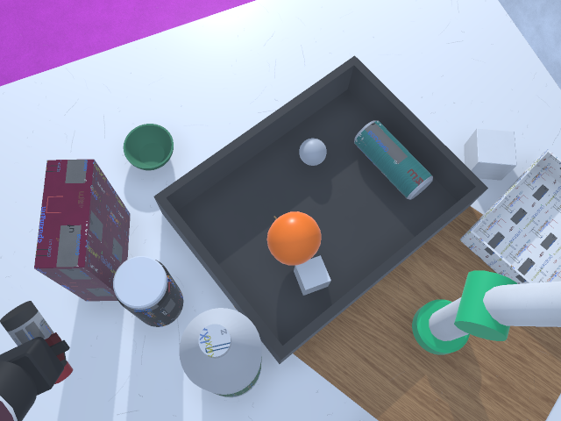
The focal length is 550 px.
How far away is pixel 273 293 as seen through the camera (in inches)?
32.97

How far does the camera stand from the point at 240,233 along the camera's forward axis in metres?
0.868

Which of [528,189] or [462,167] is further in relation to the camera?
[528,189]

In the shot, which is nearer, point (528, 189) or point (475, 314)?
point (475, 314)

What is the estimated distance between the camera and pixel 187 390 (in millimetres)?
787

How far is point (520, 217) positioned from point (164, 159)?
0.585m

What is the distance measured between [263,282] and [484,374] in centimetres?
34.9

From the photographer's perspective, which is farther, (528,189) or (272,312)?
(528,189)

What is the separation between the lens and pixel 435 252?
0.871 meters

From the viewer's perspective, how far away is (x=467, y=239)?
0.860 metres

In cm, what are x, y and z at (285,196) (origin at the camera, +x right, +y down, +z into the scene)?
(0.7, -2.4, 89.3)

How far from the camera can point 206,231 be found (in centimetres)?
86.7

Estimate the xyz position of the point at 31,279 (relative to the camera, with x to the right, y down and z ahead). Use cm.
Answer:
(-38.5, 10.6, 83.4)

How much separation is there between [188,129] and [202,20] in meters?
0.227

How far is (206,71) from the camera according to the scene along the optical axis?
38.30 inches

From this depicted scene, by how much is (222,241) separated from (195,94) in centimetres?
27.5

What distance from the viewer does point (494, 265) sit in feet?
2.794
